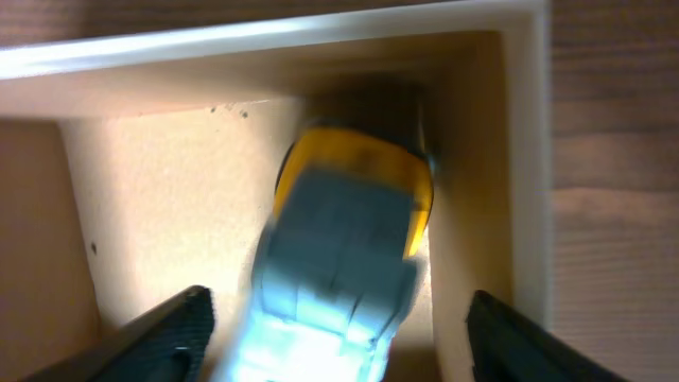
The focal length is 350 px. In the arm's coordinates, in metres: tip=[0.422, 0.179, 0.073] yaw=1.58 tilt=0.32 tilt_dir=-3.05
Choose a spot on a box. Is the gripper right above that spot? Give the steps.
Box: pixel (189, 134)
Where the gripper would land: (336, 307)
Gap right in the picture: about -0.078 m
Gap up in the picture: about 0.054 m
Picture right, in the arm's axes = (cos(yaw), sin(yaw)) = (cos(1.58), sin(1.58)) = (-0.009, 1.000)
Picture up, in the arm's axes = (-sin(yaw), cos(yaw)) = (-1.000, -0.009)
Move = gap right * picture right + gap up * picture up = -0.078 * (-0.009, 1.000) + 0.054 * (-1.000, -0.009) = (-0.053, -0.078) m
New position = tip + move = (0.422, 0.179) + (-0.053, -0.078) = (0.369, 0.101) m
Distance to move = sqrt((-0.053)^2 + (-0.078)^2) = 0.094 m
Lined up (within 0.02 m)? 0.094 >= 0.02, so no
